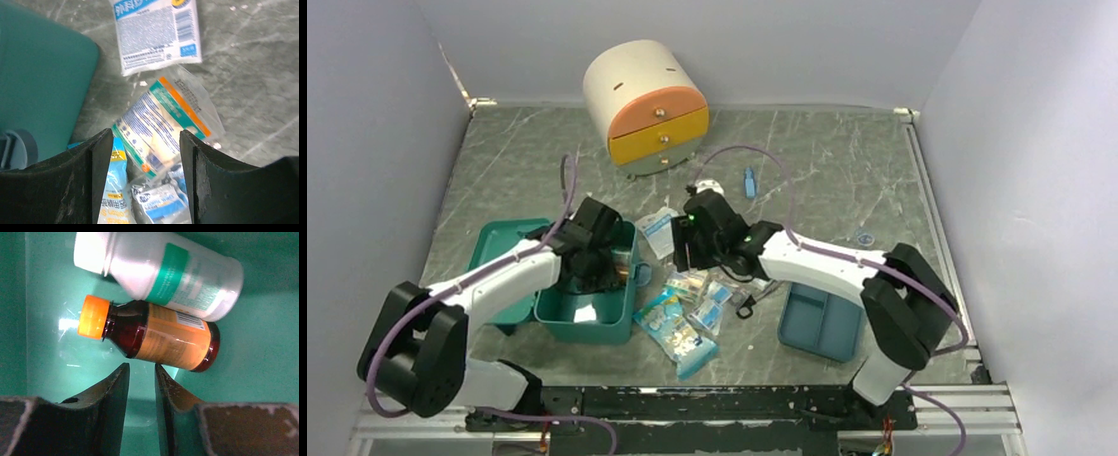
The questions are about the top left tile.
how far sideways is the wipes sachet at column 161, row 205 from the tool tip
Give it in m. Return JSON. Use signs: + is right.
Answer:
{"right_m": 0.013}
